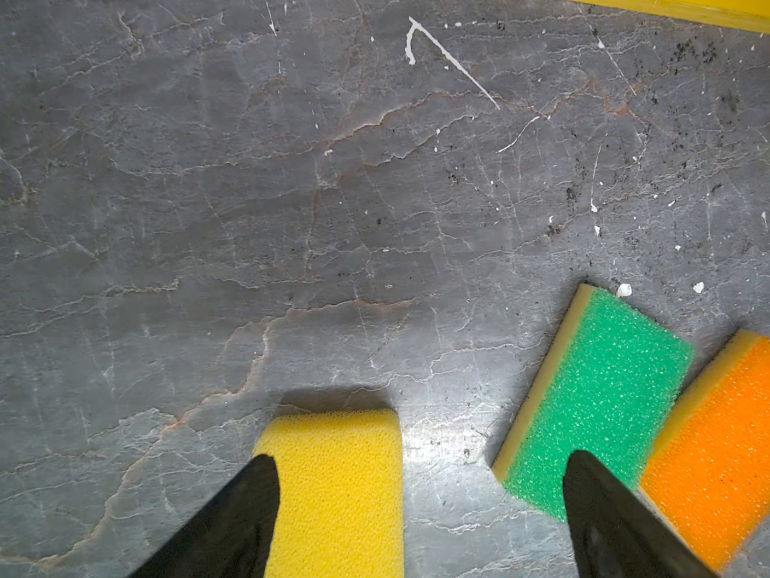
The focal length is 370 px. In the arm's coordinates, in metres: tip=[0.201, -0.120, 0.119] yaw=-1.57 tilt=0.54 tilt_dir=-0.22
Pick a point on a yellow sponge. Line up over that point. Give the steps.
Yellow sponge: pixel (337, 504)
Going straight down, the gripper lands at: (392, 380)
Gap right in the picture ≈ -0.027 m
Gap up in the picture ≈ -0.048 m
Picture right, in the arm's axes = (cos(yaw), sin(yaw)) = (cos(-1.57), sin(-1.57)) = (0.001, -1.000)
Picture up, in the arm's axes = (-sin(yaw), cos(yaw)) = (1.000, 0.001)
Move = gap right × picture right + gap up × picture up = -0.027 × (0.001, -1.000) + (-0.048) × (1.000, 0.001) = (-0.048, 0.027) m
New position = tip + move = (0.201, -0.120) + (-0.048, 0.027) = (0.153, -0.093) m
Distance to move = √((-0.048)² + 0.027²) = 0.055 m
Lined up before the move (within 0.02 m)? 0.055 ≥ 0.02, so no
